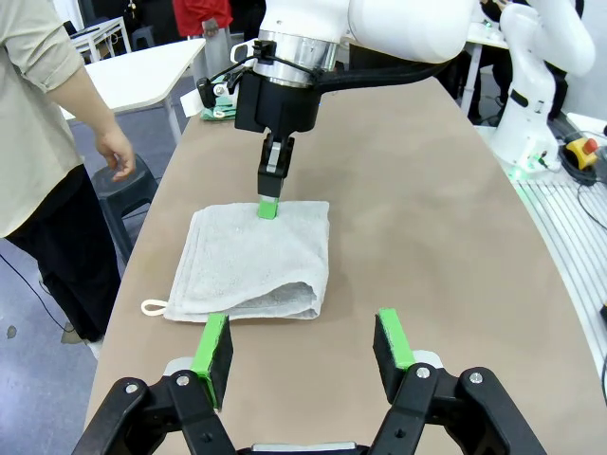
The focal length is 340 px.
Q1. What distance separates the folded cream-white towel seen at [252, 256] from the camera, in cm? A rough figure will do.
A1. 43 centimeters

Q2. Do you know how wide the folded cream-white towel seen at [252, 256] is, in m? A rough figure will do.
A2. 0.19 meters

